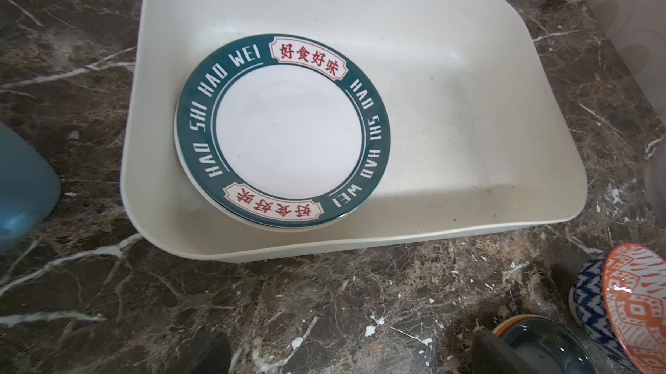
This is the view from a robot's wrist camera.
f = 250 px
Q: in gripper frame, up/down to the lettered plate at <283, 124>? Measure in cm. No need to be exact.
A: 5 cm up
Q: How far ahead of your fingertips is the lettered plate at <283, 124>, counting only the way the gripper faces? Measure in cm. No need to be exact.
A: 18 cm
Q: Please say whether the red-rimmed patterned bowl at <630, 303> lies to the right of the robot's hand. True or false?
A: true
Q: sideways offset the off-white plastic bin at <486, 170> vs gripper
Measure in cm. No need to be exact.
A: 17 cm right
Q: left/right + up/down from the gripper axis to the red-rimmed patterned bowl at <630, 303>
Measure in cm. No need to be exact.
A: 31 cm right; 12 cm down
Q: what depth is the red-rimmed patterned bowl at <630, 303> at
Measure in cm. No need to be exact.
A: 27 cm
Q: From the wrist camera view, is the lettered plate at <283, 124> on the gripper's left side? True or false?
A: true
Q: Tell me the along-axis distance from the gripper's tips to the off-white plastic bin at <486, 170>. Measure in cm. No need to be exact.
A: 22 cm
